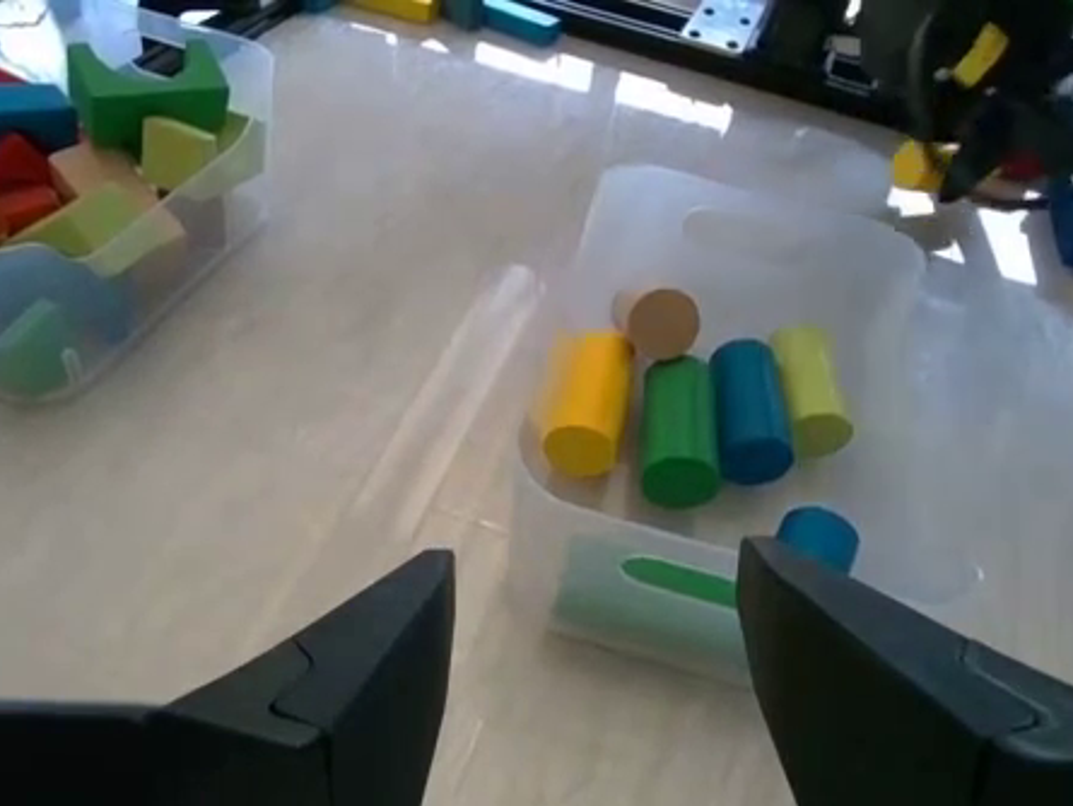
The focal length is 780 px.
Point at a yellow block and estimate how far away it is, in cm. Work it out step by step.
Position in the image: (804, 348)
Endpoints: (797, 325), (827, 452)
Span in pixels = √((827 − 797)² + (452 − 325)²) = 130 px
Real span ≈ 5.9 cm
Depth = focal length × real span ÷ span in pixels = 780 × 5.9 ÷ 130 = 35.4 cm
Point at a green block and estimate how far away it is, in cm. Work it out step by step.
Position in the image: (116, 97)
Endpoints: (73, 100), (228, 97)
Span in pixels = √((228 − 73)² + (100 − 97)²) = 155 px
Real span ≈ 6.4 cm
Depth = focal length × real span ÷ span in pixels = 780 × 6.4 ÷ 155 = 32.2 cm
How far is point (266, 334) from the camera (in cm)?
36.0
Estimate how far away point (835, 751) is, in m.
0.079
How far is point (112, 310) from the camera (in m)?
0.326
